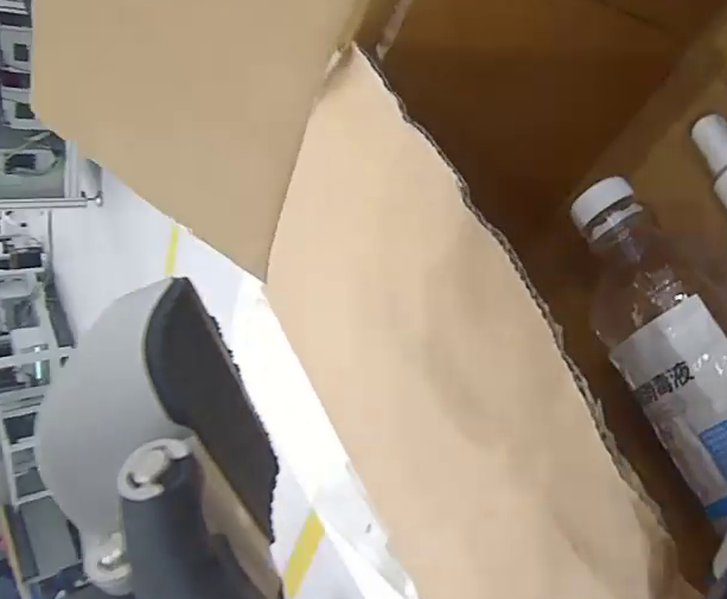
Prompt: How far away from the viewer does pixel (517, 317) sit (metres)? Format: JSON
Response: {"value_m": 0.13}

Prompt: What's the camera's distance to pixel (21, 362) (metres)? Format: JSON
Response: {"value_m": 4.47}

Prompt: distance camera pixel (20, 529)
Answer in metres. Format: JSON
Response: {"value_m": 4.74}

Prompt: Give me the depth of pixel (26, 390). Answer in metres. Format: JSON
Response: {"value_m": 4.63}

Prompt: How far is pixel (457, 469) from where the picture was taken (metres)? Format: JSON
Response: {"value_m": 0.15}

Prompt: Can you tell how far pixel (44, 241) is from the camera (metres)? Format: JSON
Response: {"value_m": 5.02}

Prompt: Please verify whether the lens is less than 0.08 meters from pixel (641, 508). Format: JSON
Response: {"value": false}

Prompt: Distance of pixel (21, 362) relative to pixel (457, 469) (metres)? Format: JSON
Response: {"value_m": 4.94}

